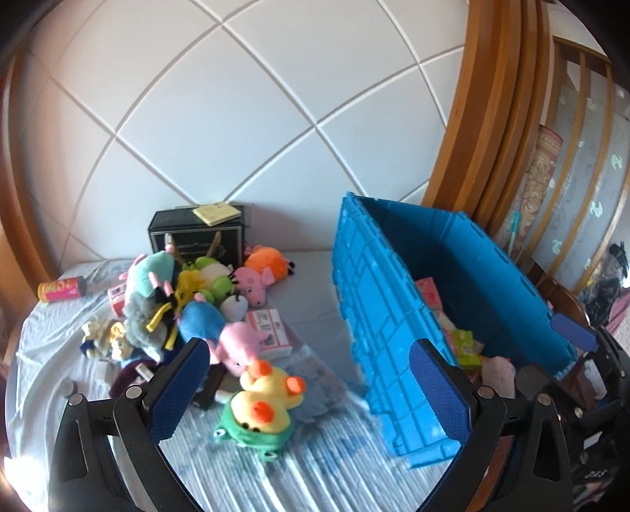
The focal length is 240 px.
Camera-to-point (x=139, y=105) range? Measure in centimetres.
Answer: 42.7 cm, roughly.
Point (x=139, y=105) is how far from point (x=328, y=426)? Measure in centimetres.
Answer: It's about 93.2 cm.
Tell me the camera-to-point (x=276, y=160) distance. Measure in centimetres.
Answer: 66.4 cm or so.
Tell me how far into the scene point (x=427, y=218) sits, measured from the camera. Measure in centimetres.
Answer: About 65.9 cm.
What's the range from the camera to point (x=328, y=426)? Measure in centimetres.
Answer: Its depth is about 43.1 cm.
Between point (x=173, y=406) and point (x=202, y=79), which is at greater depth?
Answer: point (x=202, y=79)
